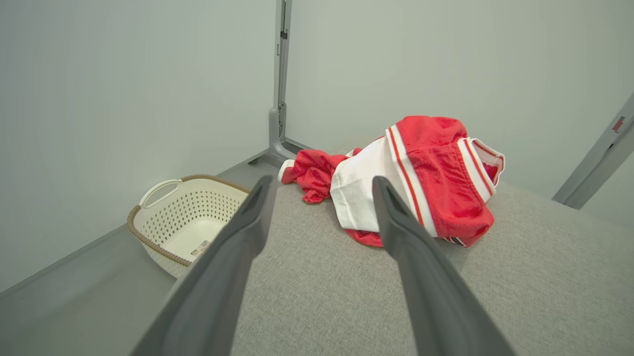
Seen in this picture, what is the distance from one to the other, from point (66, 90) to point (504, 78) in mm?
947

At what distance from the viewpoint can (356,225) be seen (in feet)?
0.917

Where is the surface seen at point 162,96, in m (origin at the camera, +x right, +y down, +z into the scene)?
(-0.350, -0.168, 0.540)

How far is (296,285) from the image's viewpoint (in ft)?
0.783

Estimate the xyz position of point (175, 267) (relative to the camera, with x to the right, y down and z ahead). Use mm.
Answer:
(-293, 202, 490)

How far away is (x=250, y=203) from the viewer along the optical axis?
0.289ft

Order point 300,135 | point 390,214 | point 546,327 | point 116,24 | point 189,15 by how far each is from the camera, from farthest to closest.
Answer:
point 300,135 > point 189,15 > point 116,24 > point 546,327 > point 390,214

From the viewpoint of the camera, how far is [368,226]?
0.275 meters

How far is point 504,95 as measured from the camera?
62.6cm

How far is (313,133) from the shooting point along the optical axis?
994 mm

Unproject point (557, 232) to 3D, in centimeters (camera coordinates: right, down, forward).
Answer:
(34.4, 8.9, 33.1)

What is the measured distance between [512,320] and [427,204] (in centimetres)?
13.8

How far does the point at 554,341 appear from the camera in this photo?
0.682 feet

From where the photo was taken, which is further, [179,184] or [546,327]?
[179,184]

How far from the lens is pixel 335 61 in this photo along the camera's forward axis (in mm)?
822

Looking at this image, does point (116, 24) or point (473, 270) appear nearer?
point (473, 270)

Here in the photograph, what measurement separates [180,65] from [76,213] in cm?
38.6

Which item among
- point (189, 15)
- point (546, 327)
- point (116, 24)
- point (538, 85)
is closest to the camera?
point (546, 327)

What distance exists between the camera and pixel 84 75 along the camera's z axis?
40.6 cm

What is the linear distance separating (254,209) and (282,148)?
90.5cm

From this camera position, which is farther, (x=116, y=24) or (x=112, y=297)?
(x=112, y=297)

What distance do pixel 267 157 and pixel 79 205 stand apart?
62.8cm

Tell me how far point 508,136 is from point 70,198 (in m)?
1.050
